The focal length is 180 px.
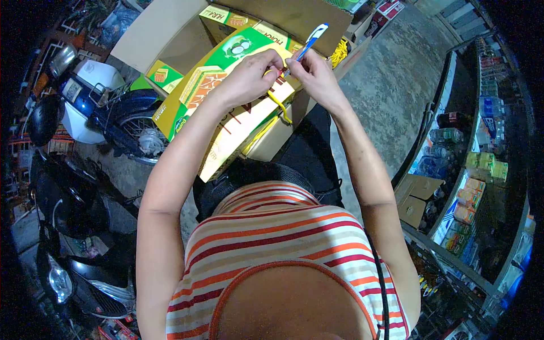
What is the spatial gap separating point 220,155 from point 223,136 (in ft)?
0.114

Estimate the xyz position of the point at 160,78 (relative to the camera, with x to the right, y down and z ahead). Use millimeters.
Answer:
(-319, -272, 359)

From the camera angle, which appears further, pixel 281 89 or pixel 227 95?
pixel 281 89

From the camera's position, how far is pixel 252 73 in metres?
0.227

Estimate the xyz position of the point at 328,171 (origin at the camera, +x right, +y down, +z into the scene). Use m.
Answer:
(0.150, -0.009, 0.466)

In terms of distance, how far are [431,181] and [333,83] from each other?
0.827m

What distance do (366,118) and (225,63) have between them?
98.7 centimetres

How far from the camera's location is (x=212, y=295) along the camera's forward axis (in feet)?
0.438

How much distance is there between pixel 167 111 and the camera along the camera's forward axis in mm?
307

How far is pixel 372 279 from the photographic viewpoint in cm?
15.1

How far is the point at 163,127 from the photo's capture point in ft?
1.019

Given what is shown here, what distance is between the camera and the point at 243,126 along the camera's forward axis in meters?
0.306

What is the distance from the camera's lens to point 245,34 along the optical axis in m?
0.283

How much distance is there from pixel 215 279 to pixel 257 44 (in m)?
0.403

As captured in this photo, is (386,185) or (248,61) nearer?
(248,61)

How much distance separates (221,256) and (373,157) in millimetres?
281

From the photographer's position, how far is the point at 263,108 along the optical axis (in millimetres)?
300

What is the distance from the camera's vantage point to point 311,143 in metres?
0.474

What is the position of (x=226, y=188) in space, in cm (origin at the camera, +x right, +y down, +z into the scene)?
(-12.2, 3.4, 43.2)

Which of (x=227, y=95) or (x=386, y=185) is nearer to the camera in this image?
(x=227, y=95)

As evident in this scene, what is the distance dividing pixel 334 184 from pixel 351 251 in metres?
0.305
